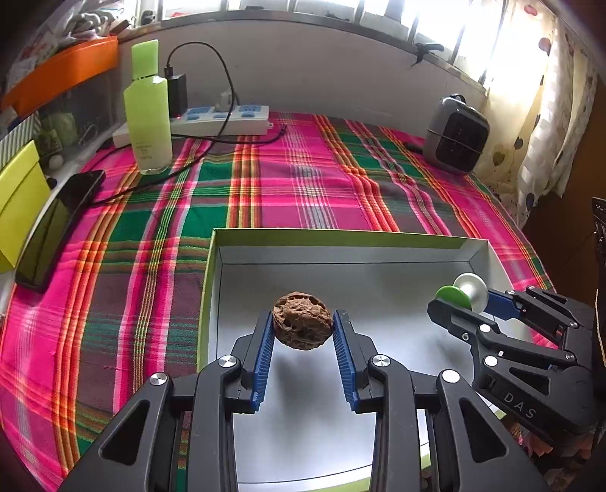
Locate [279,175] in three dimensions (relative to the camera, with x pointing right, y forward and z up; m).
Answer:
(-0.025, 0.233, 0.086)

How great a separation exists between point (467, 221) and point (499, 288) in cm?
12.4

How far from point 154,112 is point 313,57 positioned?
1.203 feet

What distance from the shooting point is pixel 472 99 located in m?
0.42

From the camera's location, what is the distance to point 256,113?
29.1cm

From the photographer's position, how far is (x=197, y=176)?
21.7 centimetres

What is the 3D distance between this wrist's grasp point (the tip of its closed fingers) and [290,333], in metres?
0.03

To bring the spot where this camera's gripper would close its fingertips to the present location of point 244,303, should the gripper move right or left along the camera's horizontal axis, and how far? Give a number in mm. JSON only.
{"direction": "left", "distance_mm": 36}

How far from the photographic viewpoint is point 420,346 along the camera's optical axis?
14.1 centimetres

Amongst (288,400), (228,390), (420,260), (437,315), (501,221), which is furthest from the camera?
(501,221)

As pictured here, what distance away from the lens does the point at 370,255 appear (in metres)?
0.17

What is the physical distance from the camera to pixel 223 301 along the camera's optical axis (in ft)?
0.46

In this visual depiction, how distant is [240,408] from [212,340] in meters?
0.06

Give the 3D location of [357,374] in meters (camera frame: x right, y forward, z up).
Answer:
(0.019, 0.072, -0.040)

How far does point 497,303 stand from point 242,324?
17.7 centimetres

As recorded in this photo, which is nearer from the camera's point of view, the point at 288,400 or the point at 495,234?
the point at 288,400

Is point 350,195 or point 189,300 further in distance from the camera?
point 350,195

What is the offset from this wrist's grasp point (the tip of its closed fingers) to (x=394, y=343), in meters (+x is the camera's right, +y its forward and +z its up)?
(0.061, 0.010, -0.023)

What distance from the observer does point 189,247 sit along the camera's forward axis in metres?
0.16

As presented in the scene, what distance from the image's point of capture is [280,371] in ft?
0.40

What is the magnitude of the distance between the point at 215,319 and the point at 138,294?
0.07 meters

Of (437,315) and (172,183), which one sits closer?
(437,315)

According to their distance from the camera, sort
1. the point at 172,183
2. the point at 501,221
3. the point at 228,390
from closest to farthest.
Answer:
the point at 228,390
the point at 172,183
the point at 501,221

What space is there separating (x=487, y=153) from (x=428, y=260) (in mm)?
600

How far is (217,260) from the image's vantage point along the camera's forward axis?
140 millimetres

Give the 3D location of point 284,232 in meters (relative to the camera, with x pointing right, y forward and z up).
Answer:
(-0.011, 0.141, 0.015)

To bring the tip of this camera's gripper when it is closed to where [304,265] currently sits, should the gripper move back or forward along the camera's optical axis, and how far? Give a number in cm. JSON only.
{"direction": "forward", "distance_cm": 3.6}
